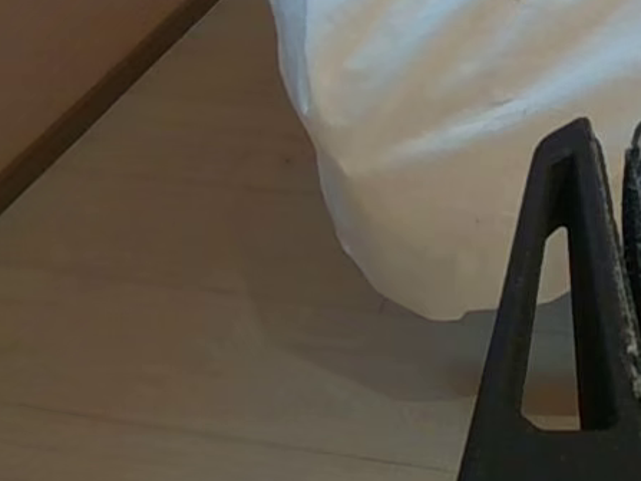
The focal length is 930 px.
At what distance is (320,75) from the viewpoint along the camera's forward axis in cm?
64.5

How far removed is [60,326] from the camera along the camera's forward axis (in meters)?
1.164

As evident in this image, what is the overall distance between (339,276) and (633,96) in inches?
24.47

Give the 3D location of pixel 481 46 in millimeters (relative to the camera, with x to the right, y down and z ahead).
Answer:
(106, -128, 602)

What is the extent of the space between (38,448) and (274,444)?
0.236m

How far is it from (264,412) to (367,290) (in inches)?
7.65

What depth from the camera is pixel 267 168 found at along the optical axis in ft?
4.377

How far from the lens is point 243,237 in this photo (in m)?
1.233

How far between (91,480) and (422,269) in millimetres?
443

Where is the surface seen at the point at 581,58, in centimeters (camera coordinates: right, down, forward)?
(16.7, -11.8, 57.4)

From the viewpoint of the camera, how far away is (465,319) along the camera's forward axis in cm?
103.9

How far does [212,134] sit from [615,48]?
0.930 m

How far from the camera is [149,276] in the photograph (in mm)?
1204

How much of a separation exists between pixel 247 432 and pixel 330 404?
8.6 centimetres

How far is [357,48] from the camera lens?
2.081 feet

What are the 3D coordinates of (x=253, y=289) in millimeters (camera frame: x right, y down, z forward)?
(-71, 55, 1153)

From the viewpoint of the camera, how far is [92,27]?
149.1 centimetres

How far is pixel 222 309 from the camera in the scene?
1.136m
